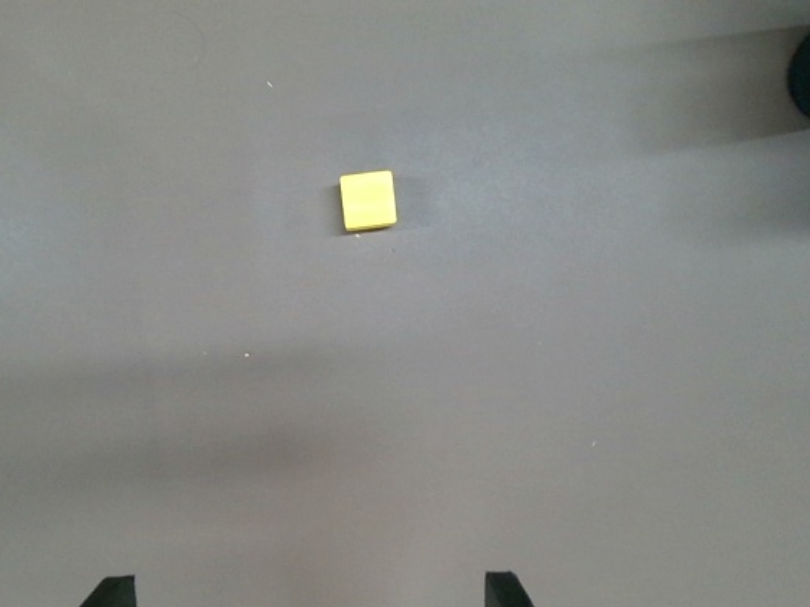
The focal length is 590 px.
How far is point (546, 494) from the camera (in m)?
0.659
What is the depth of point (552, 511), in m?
0.663
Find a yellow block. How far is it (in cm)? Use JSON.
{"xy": [366, 191], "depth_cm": 56.1}
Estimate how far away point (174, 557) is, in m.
0.680
